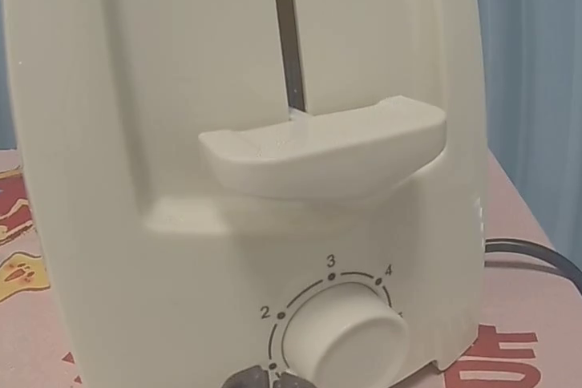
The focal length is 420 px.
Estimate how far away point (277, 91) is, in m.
0.088
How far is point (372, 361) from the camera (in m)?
0.095
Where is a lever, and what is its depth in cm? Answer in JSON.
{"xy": [325, 144], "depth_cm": 7.2}
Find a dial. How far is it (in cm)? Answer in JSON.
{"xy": [350, 344], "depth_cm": 9.1}
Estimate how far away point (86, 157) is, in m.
0.075
